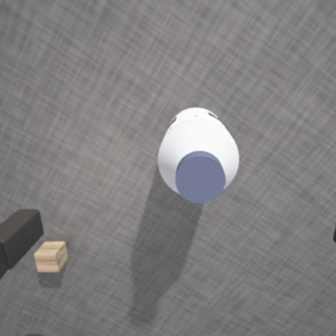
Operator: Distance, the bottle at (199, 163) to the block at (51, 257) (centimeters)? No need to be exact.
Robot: 23 cm
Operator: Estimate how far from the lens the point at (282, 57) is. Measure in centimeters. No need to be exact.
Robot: 24 cm
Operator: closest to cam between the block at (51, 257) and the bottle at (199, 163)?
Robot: the bottle
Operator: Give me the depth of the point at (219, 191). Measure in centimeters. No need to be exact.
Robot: 15 cm
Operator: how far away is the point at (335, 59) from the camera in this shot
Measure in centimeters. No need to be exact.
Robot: 24 cm
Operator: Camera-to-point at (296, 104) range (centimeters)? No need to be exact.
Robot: 25 cm
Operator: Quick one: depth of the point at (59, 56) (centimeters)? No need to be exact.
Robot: 26 cm
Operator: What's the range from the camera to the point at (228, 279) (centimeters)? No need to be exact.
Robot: 33 cm
